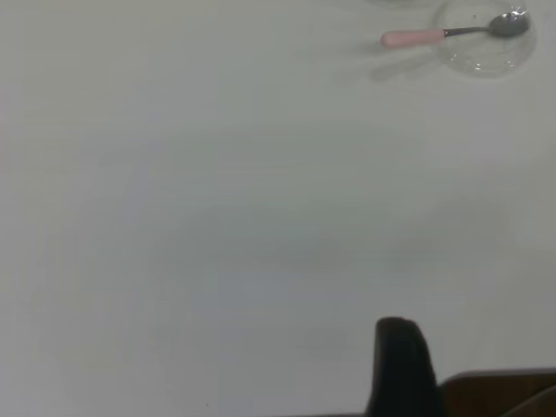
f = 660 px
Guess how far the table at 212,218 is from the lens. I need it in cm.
roughly 50.5 centimeters

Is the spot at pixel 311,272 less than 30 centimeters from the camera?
no

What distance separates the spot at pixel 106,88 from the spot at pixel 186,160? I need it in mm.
roughly 100 millimeters

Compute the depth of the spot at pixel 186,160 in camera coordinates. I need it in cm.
roughly 52.8 centimeters

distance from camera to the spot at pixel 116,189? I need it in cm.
roughly 51.9 centimeters

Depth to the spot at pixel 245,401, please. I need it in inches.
roughly 17.5 inches

